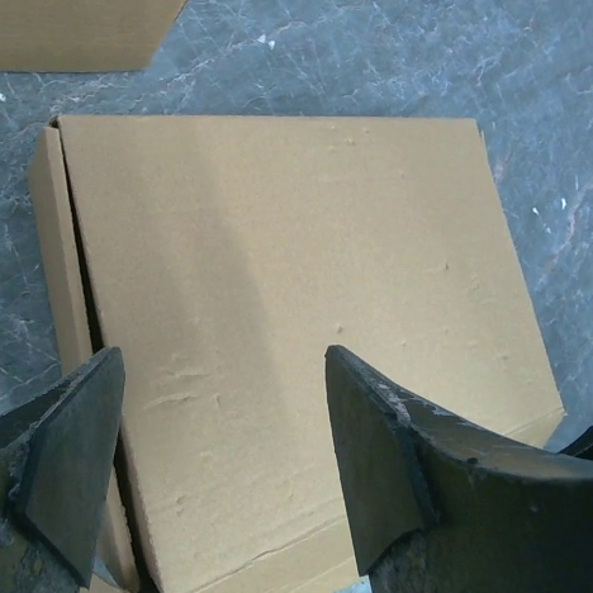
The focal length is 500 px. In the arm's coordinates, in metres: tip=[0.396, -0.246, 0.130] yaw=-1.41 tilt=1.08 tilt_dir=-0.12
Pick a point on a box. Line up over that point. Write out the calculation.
Box: at (219, 247)
Where the gripper would land: (170, 359)
Error right in the image ≈ 0.021 m
Error up in the image ≈ 0.044 m
Image right, in the arm's axes = (cos(yaw), sin(yaw)) = (cos(-1.41), sin(-1.41)) = (0.160, -0.987)
Image up, in the arm's axes = (-sin(yaw), cos(yaw)) = (0.987, 0.160)
Move = error right × image right + error up × image up = 0.021 × (0.160, -0.987) + 0.044 × (0.987, 0.160) = (0.047, -0.014) m
New position = tip + move = (0.396, -0.246) + (0.047, -0.014) = (0.443, -0.260) m
Length of the move = √(0.047² + (-0.014)²) = 0.049 m
Already lined up (within 0.02 m)? 0.049 ≥ 0.02, so no
